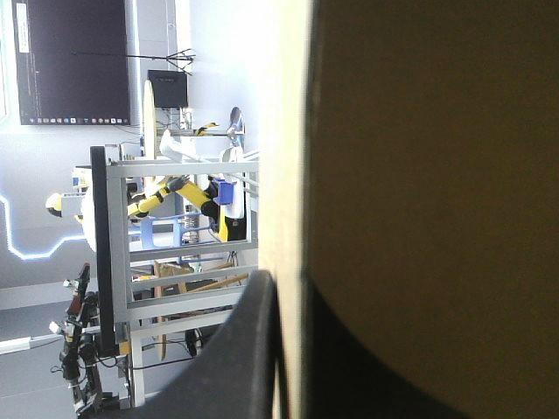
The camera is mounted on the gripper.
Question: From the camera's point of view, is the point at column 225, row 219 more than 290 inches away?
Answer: no

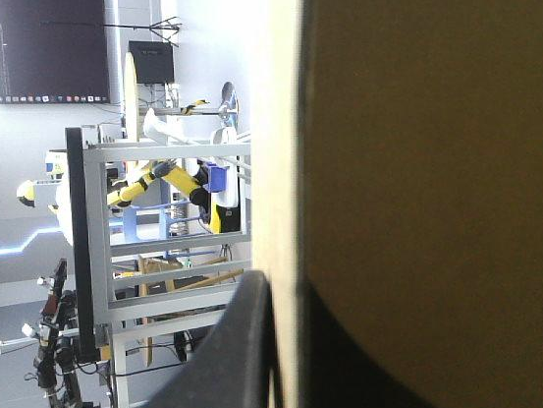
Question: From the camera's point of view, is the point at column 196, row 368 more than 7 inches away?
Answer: no

